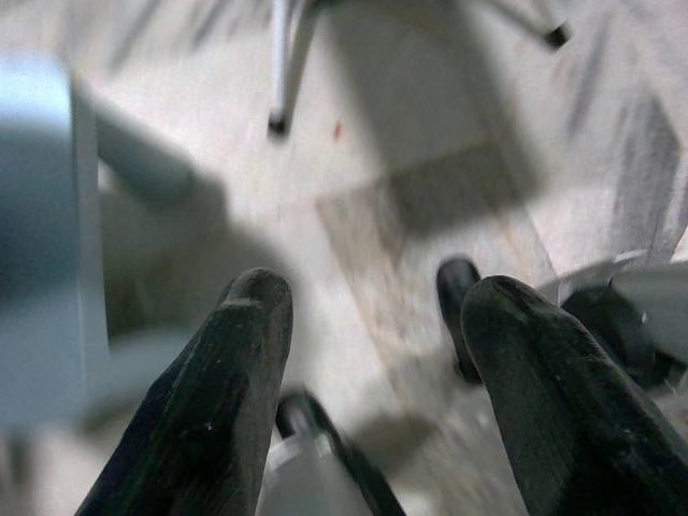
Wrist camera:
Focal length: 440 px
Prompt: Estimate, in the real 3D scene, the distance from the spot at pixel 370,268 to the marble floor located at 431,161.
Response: 7.5 in

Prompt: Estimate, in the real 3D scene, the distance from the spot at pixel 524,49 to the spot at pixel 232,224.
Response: 20.9 in

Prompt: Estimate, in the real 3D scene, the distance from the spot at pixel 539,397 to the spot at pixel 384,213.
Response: 23.7 in

